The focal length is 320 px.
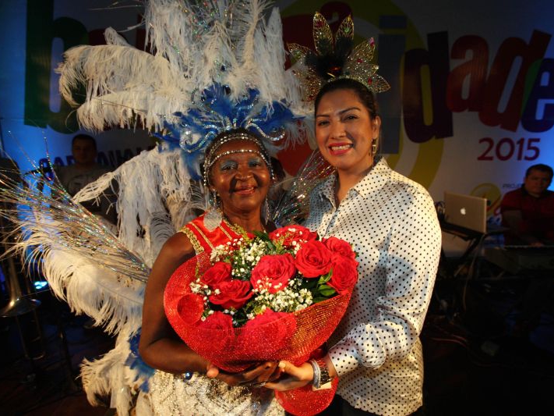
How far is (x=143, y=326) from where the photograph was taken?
152 cm

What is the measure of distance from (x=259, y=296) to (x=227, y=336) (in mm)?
165

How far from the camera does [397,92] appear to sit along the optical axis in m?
5.89

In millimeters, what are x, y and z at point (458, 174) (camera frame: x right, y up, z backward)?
(3502, 644, -6108)

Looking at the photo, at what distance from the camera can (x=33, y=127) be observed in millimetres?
5613

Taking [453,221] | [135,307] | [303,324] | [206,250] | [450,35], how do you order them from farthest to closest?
[450,35], [453,221], [135,307], [206,250], [303,324]

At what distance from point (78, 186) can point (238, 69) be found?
4.11 m

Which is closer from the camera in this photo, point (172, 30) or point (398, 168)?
point (172, 30)

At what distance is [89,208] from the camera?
370 centimetres

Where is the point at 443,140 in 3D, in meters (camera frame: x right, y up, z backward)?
(3.15, 1.26, -5.99)

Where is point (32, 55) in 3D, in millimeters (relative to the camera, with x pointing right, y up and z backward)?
(-4096, 2542, -5347)

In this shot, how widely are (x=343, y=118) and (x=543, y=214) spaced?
193 inches

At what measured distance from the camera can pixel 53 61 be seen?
5415 mm

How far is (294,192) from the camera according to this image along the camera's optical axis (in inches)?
91.3

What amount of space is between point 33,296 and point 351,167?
386 cm

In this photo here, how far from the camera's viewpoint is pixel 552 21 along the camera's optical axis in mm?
5662

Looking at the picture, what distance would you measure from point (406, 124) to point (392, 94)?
610 millimetres

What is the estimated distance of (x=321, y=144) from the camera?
167 centimetres

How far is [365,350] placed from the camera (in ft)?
4.13

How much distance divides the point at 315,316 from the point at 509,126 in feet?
22.3

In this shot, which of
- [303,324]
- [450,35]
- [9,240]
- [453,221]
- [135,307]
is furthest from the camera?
[450,35]

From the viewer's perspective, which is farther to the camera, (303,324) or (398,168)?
(398,168)

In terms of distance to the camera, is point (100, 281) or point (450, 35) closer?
point (100, 281)
